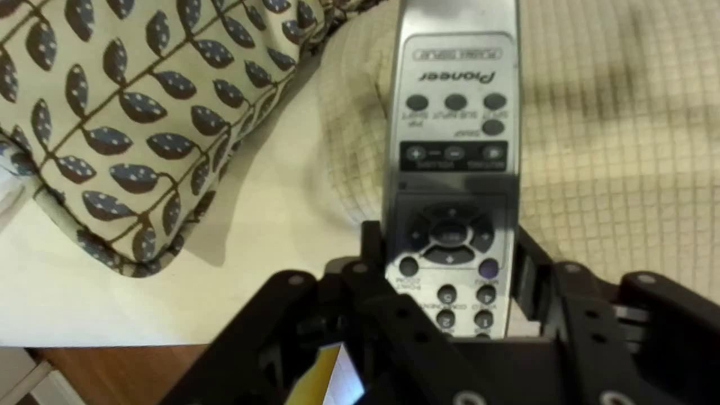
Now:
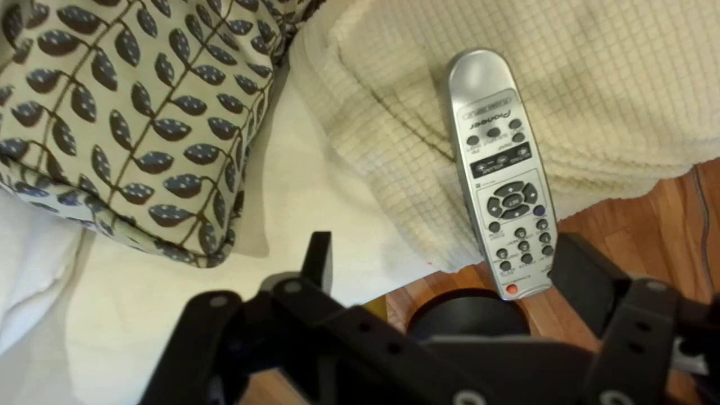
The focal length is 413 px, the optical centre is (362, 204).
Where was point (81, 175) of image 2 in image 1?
[16, 126]
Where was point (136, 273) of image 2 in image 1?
hidden
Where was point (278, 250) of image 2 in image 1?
[234, 263]
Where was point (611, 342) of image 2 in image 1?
on the gripper
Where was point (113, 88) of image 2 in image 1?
[85, 37]
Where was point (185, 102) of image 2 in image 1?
[171, 79]
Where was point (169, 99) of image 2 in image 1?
[150, 70]
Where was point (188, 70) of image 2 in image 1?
[188, 41]
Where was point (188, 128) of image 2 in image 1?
[162, 111]
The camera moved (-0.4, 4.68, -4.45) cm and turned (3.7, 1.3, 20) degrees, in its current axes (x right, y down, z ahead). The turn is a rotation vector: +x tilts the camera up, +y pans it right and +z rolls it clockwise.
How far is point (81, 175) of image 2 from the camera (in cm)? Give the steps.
Same point in image 1: (16, 126)
Lens distortion: small
Corrected for the turn = (16, 126) rotated by (-3.7, -1.3, -20) degrees = (-1, 278)
Disparity in y = 278 - 175 = 103 px
Pixels from centre = 278 - 204 = 74 px
Depth = (focal length * move down - pixels from centre * move ahead) / disparity = (413 * 4.68 - 74 * (-4.45)) / 103 = (1932.84 - (-329.3)) / 103 = 2262.14 / 103 = 22.0 cm
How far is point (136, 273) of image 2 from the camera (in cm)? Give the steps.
Same point in image 1: hidden, so can't triangulate
Estimated depth ~ 31.3 cm
